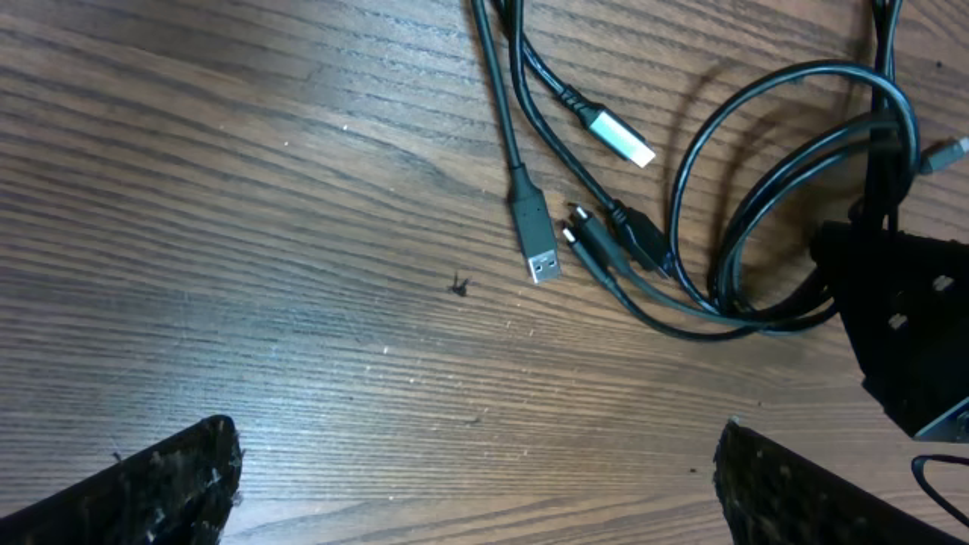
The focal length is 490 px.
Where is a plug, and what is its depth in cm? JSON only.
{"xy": [526, 197], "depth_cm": 19.1}
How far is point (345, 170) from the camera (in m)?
0.169
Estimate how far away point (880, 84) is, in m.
0.211
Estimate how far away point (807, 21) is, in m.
0.209
